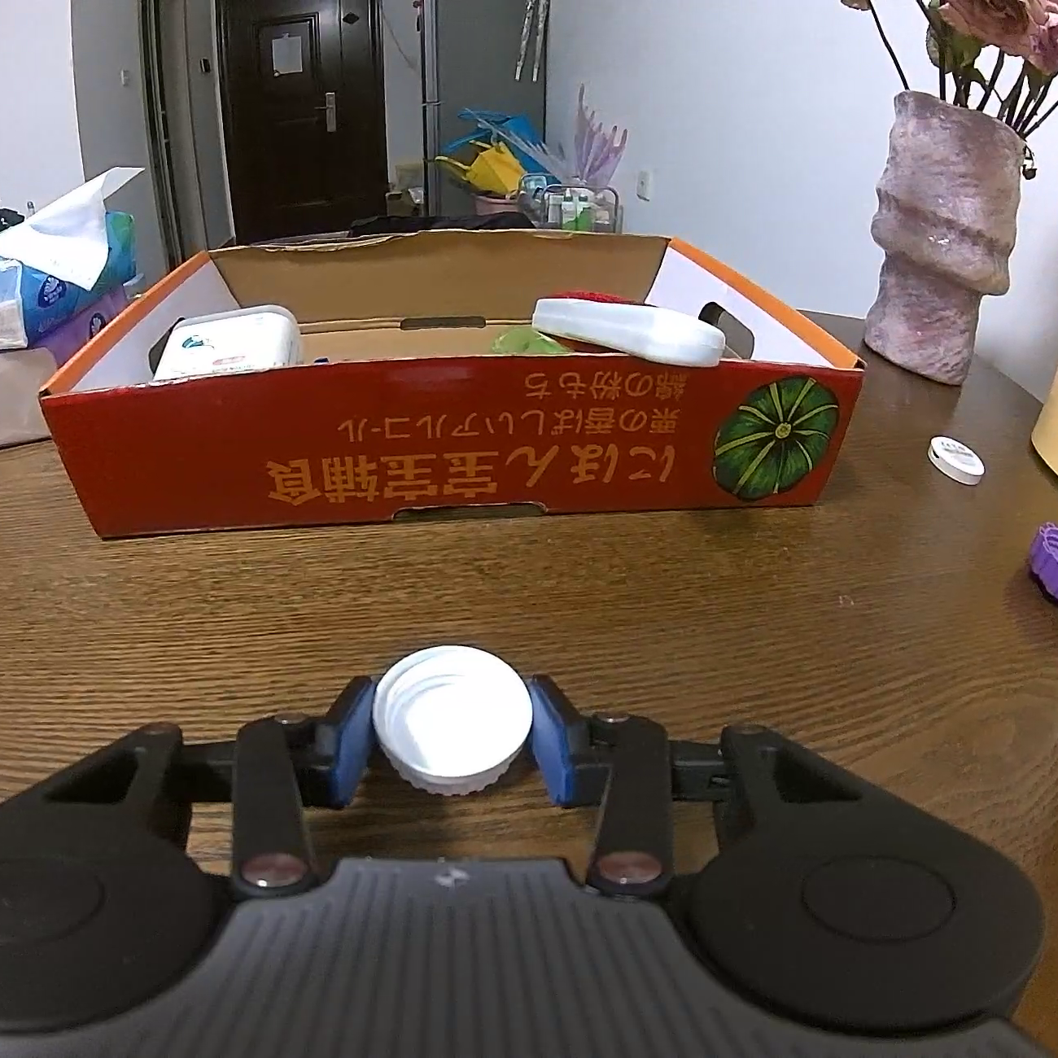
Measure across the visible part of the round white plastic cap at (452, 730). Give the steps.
Actual size ~ 3.8 cm
Endpoints: (452, 645), (452, 795)
Size in pixels = 795 - 645 = 150 px
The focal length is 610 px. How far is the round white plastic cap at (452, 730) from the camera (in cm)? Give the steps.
Depth = focal length * actual size / size in pixels = 610 * 3.8 / 150 = 15.5 cm
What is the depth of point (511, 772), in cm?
15.1
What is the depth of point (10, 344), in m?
0.26
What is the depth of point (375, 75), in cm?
333.4
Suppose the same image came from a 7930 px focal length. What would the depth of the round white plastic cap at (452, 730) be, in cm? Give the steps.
Depth = focal length * actual size / size in pixels = 7930 * 3.8 / 150 = 200.9 cm
